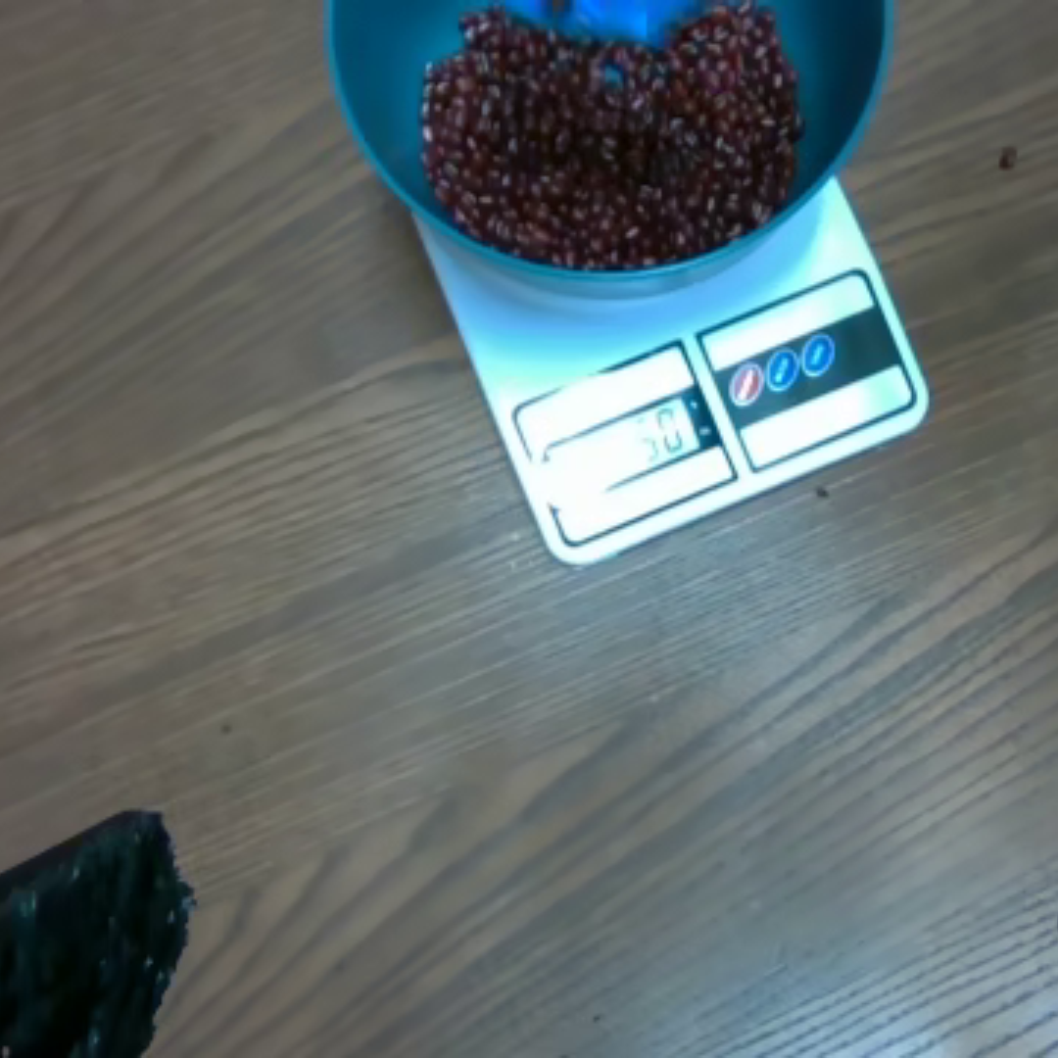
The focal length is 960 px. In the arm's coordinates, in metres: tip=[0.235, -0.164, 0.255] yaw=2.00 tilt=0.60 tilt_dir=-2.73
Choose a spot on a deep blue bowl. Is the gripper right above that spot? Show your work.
Deep blue bowl: pixel (853, 42)
Where the gripper would land: (635, 725)
Offset right in the image ~ 0.069 m
Offset up in the image ~ 0.219 m
Image right, in the arm's axes = (cos(yaw), sin(yaw)) = (cos(2.00), sin(2.00)) = (-0.416, 0.909)
Image up, in the arm's axes = (-sin(yaw), cos(yaw)) = (-0.909, -0.416)
Move = offset right * image right + offset up * image up = 0.069 * (-0.416, 0.909) + 0.219 * (-0.909, -0.416) = (-0.228, -0.028) m
New position = tip + move = (0.235, -0.164) + (-0.228, -0.028) = (0.007, -0.192) m
Length of the move = sqrt((-0.228)**2 + (-0.028)**2) = 0.230 m
Lined up (within 0.02 m)? 0.230 >= 0.02, so no
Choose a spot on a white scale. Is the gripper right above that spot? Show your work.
White scale: pixel (677, 398)
Where the gripper would land: (635, 725)
Offset right in the image ~ 0.015 m
Offset up in the image ~ 0.120 m
Image right, in the arm's axes = (cos(yaw), sin(yaw)) = (cos(2.00), sin(2.00)) = (-0.416, 0.909)
Image up, in the arm's axes = (-sin(yaw), cos(yaw)) = (-0.909, -0.416)
Move = offset right * image right + offset up * image up = 0.015 * (-0.416, 0.909) + 0.120 * (-0.909, -0.416) = (-0.115, -0.036) m
New position = tip + move = (0.235, -0.164) + (-0.115, -0.036) = (0.120, -0.200) m
Length of the move = sqrt((-0.115)**2 + (-0.036)**2) = 0.121 m
Lined up (within 0.02 m)? 0.121 >= 0.02, so no
